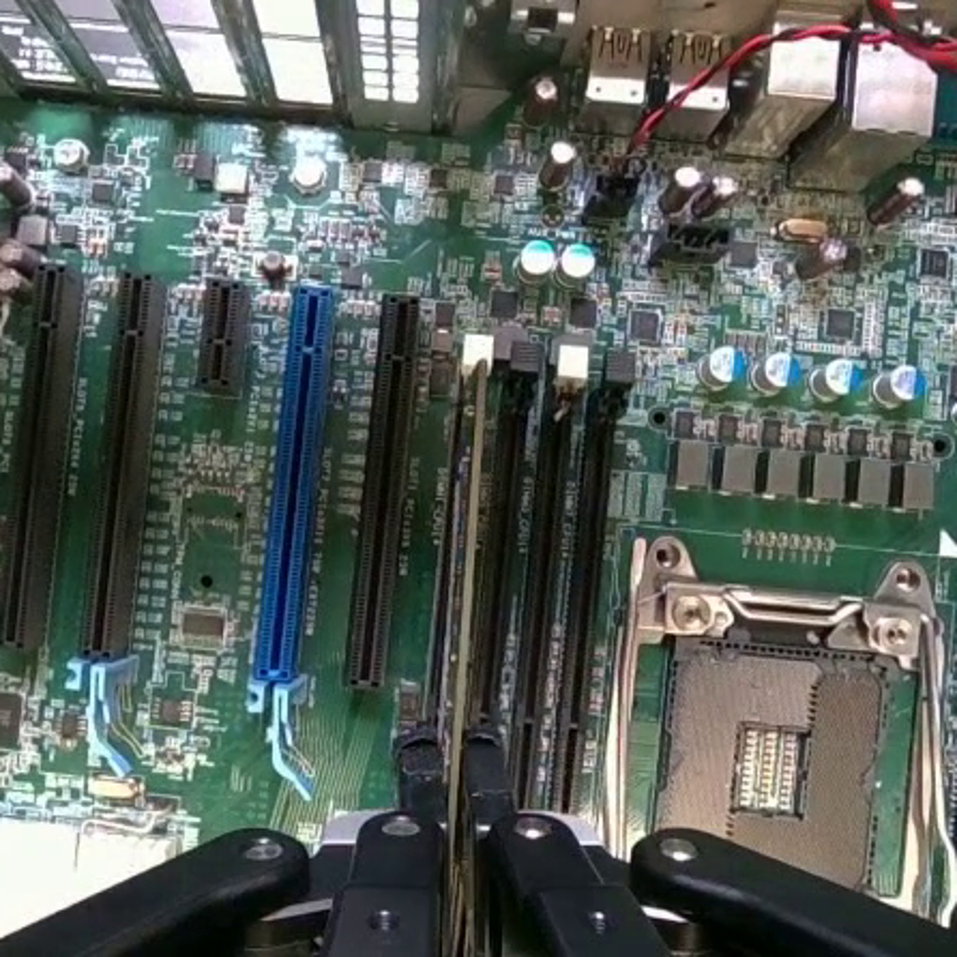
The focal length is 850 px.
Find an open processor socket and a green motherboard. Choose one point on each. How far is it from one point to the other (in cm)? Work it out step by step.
Open processor socket: pixel (777, 730), depth: about 19.4 cm
Green motherboard: pixel (187, 582), depth: about 20.1 cm
Offset in the image plane: about 14.2 cm
Depth offset = 20.1 - 19.4 = 0.7 cm
Straight-line distance = sqrt(offset in the image plane^2 + depth offset^2) = sqrt(14.2^2 + 0.7^2) = 14.2 cm
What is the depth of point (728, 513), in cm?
19.8
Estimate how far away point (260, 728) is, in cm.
19.9
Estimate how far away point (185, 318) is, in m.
0.203
